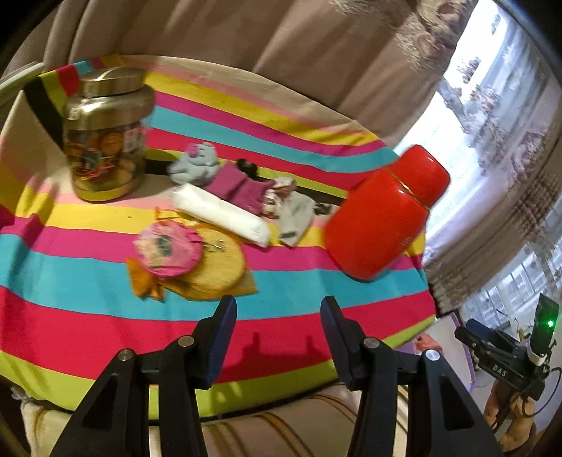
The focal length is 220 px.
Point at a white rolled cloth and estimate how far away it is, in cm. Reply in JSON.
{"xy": [221, 214], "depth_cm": 26.6}
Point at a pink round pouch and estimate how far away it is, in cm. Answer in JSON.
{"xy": [166, 246], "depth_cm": 19.3}
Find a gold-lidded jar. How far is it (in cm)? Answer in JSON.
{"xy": [105, 133], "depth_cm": 16.3}
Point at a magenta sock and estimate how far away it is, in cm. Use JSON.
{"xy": [242, 187], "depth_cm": 33.6}
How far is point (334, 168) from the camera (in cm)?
60.4
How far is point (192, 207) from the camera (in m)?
0.257
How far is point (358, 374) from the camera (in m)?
0.064
